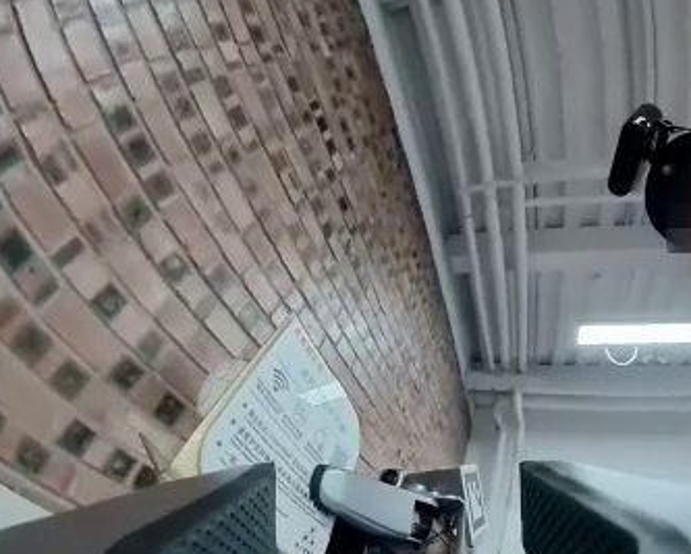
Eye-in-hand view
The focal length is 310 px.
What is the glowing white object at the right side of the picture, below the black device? A ceiling light
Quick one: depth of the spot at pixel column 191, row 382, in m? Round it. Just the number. 0.5
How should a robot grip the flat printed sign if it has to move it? Hold it gently by its edges so that it doesn't bend or get scratched.
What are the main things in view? Brick wall, printed sign, ceiling light, pipes, black device, silver-and-black object, gripper jaws
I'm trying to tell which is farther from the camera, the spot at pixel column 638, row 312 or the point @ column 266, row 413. spot at pixel column 638, row 312
